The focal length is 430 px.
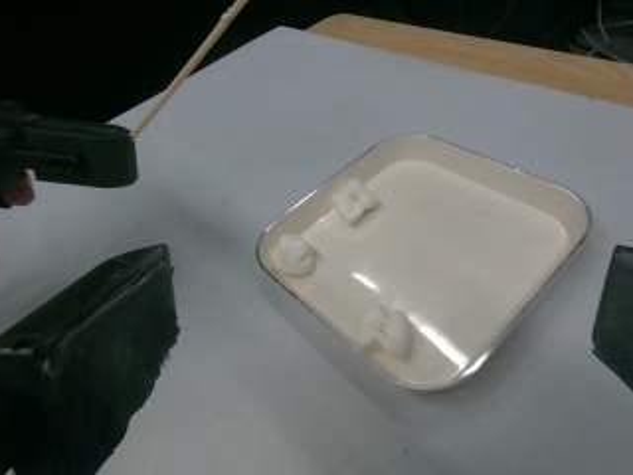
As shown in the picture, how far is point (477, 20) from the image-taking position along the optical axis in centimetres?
134.1

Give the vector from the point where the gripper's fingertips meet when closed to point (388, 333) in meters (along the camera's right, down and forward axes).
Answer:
(0.020, 0.038, 0.095)

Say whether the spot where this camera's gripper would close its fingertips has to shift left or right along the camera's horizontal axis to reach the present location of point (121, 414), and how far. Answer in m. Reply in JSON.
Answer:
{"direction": "left", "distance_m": 0.047}

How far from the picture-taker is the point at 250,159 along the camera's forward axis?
365 mm

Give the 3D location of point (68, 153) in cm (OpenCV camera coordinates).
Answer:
(-10.1, -3.4, 17.9)

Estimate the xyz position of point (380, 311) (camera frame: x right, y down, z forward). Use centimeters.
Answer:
(3.3, 3.8, 21.8)

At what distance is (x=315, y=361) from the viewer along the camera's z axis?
22.3cm

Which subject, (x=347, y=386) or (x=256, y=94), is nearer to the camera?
(x=347, y=386)

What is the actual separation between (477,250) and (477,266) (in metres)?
0.012

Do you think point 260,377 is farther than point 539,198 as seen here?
No

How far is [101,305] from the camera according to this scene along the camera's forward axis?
0.069 metres

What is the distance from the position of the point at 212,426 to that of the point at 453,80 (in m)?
0.332

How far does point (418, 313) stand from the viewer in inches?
8.85

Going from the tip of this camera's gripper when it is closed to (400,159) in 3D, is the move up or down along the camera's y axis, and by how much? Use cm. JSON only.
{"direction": "up", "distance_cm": 6.5}

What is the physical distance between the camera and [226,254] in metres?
0.294

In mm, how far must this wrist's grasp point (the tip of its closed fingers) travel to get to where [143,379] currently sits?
59

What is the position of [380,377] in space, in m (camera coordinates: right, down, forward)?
(0.032, 0.068, 0.209)

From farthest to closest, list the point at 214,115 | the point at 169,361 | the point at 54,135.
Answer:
the point at 214,115
the point at 169,361
the point at 54,135

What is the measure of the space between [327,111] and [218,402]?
26.6cm

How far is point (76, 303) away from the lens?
0.069 metres

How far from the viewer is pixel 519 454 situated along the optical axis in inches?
6.73

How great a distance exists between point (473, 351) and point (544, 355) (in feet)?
0.106

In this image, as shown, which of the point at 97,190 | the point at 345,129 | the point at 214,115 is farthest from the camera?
the point at 214,115

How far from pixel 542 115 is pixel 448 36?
0.215m

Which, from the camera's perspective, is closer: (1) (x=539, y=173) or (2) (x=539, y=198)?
(2) (x=539, y=198)

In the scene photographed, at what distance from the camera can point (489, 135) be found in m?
0.311

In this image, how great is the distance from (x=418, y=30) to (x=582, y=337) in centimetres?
42.6
